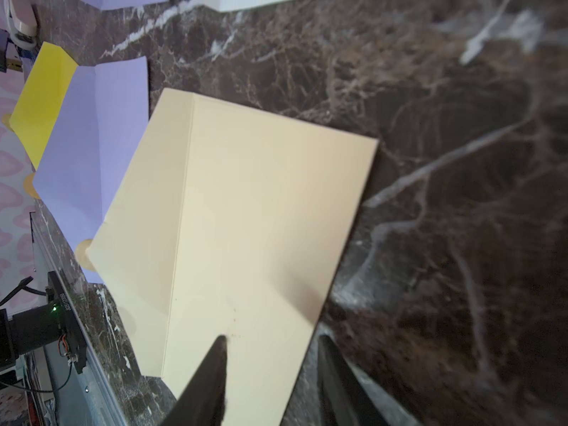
Seen from the camera, the spot at [387, 373] lies at a depth of 9 cm.
Straight-line distance, the spot at [81, 208] to the spot at [154, 253]: 16 cm.
A straight line from the spot at [364, 52] to the spot at [387, 373] would be 11 cm long.
Taking depth into account, the spot at [138, 306] and the spot at [479, 342] are 20 cm apart.
The spot at [383, 166] has a depth from the camera of 8 cm.
Seen from the camera, the spot at [364, 52] lies at a depth of 8 cm.
The camera sees the spot at [138, 306] at a depth of 17 cm.
The camera sees the spot at [81, 208] at a depth of 24 cm.
